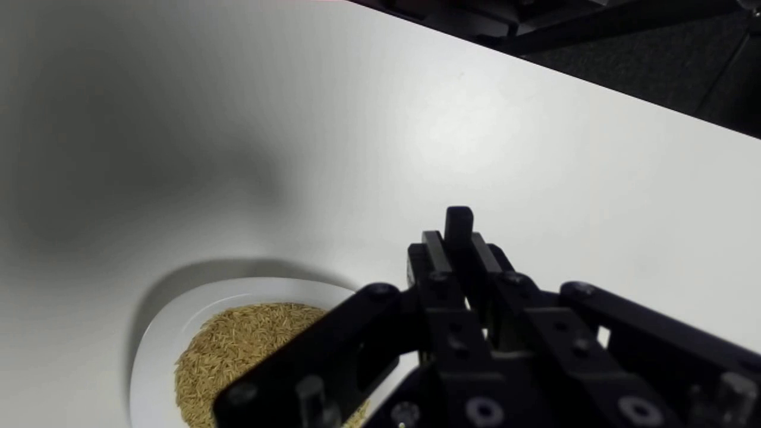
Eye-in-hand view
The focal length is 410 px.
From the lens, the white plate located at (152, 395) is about 313mm away.
